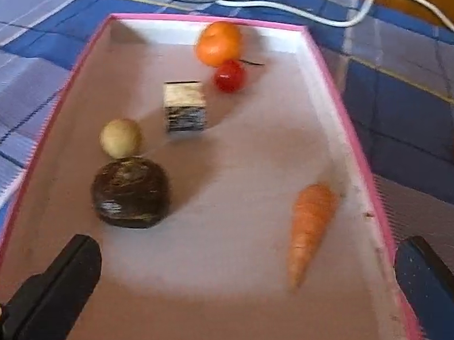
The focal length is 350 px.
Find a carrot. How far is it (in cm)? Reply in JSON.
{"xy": [309, 224], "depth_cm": 17.4}
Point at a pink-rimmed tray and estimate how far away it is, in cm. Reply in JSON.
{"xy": [356, 146], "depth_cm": 20.7}
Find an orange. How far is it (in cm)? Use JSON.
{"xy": [219, 41], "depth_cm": 27.4}
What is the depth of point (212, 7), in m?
0.391
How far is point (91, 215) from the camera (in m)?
0.175
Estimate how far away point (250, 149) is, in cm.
22.9
